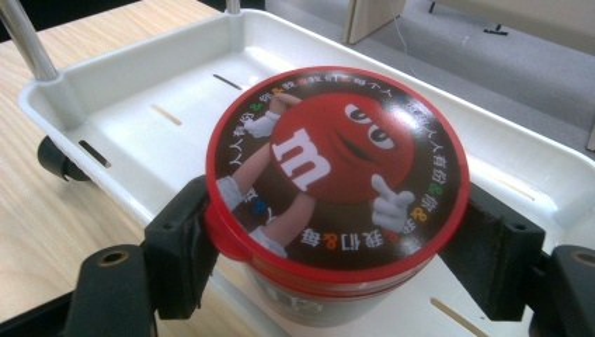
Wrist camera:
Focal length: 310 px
Query: Camera distance of pixel (x=437, y=84) (mm)?
Result: Approx. 1407 millimetres.
Query: What's the camera's distance to the round candy tub at (x=337, y=162) (mm)?
Result: Approx. 75 millimetres.
Query: From this vantage point, how far off is pixel (x=291, y=122) (mm)?
Result: Approx. 82 millimetres.
Query: Along the viewing direction, how far away is pixel (x=126, y=128) (mm)?
Result: Approx. 219 millimetres.
Query: Find the depth of pixel (x=23, y=172). Give it in mm.
Result: Approx. 245 millimetres.
Query: farther from camera: pixel (x=159, y=143) or pixel (x=350, y=249)?
Result: Pixel (x=159, y=143).
Query: Calculate the distance from the round candy tub at (x=337, y=162) to pixel (x=126, y=128). Give it in mm.
Result: Approx. 198 millimetres.
